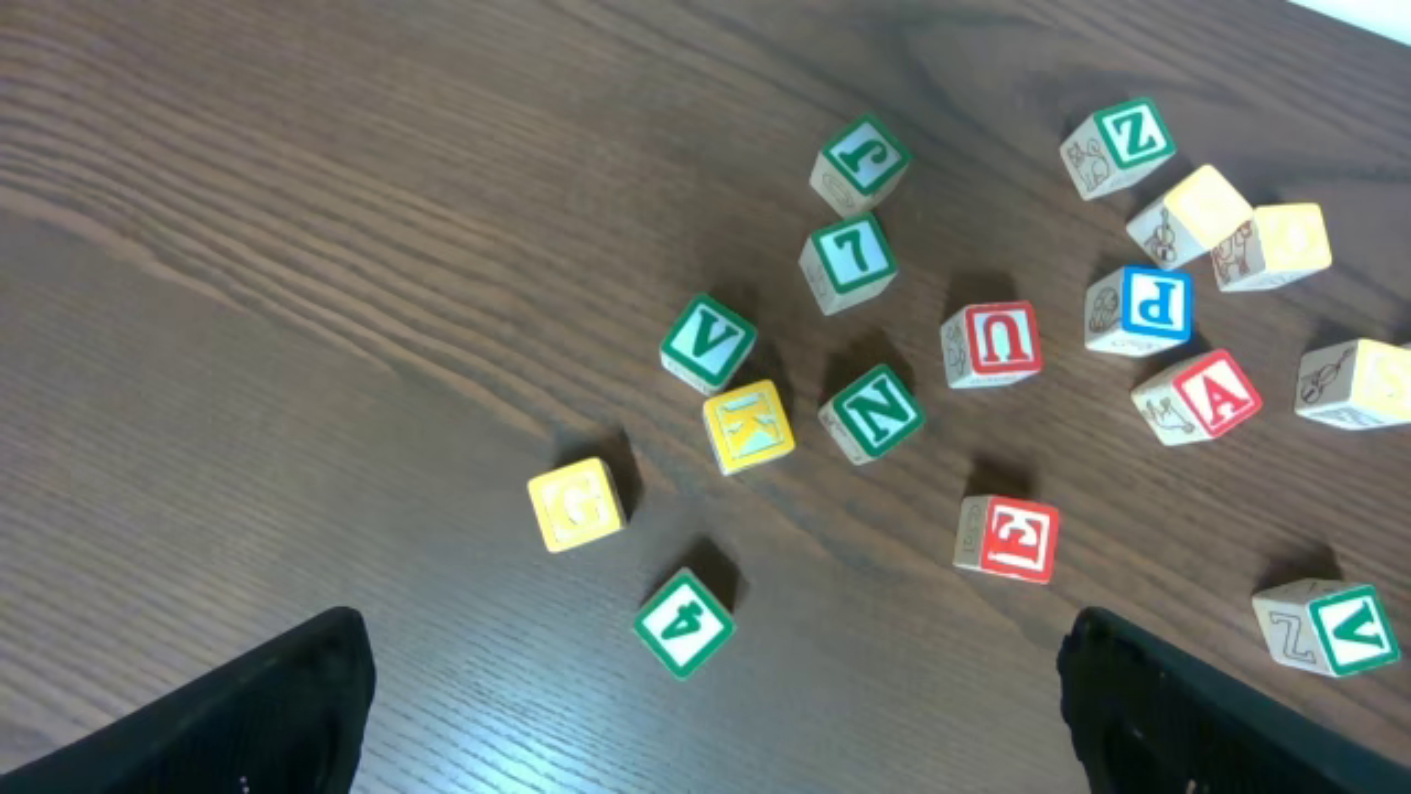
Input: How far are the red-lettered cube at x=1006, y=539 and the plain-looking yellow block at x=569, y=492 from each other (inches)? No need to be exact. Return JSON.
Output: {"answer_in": 7}
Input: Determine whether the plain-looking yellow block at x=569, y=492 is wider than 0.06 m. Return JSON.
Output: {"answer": false}
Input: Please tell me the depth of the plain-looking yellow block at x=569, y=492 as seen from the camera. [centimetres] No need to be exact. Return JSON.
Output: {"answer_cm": 28}
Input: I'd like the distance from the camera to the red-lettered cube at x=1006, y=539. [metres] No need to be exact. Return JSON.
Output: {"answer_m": 0.28}
